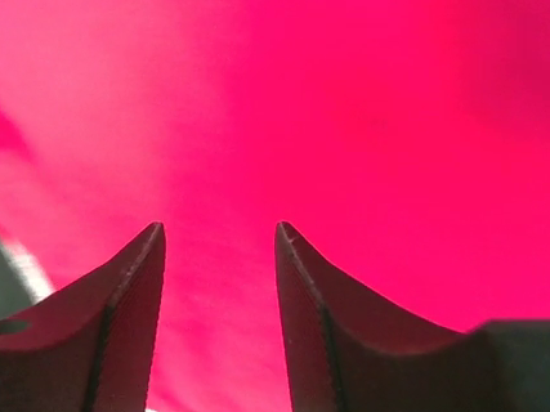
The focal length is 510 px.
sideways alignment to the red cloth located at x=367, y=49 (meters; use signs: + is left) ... -0.055
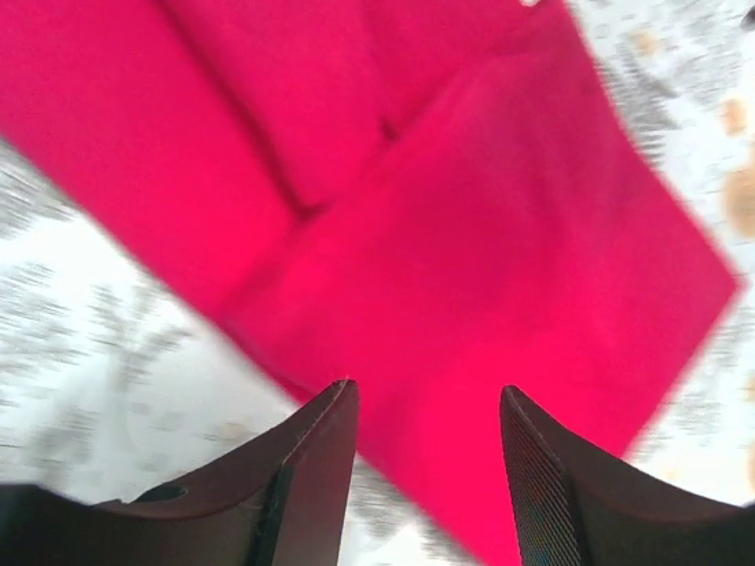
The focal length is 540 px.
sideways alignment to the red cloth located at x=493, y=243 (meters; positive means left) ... -0.031
